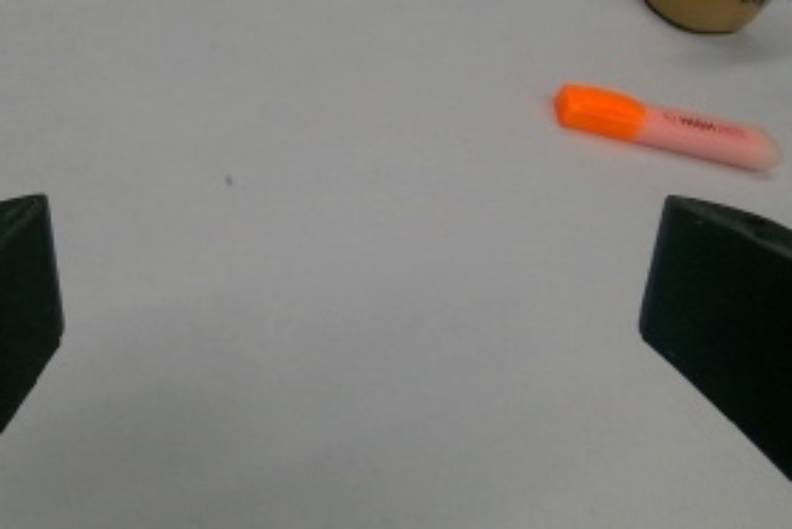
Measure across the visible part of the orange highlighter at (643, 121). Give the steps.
Real size ≈ 12.2 cm
Opposite edges: (555, 100), (778, 153)
Size in pixels = √((778 - 555)² + (153 - 100)²) = 229 px
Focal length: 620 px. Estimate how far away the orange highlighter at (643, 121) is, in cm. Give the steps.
Distance from the camera = focal length · real size / size in pixels = 620 · 12.2 / 229 = 33.0 cm
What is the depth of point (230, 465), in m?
0.179
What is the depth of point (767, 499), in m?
0.206
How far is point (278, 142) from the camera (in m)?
0.268
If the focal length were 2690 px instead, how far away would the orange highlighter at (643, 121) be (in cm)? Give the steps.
Distance from the camera = focal length · real size / size in pixels = 2690 · 12.2 / 229 = 143.3 cm
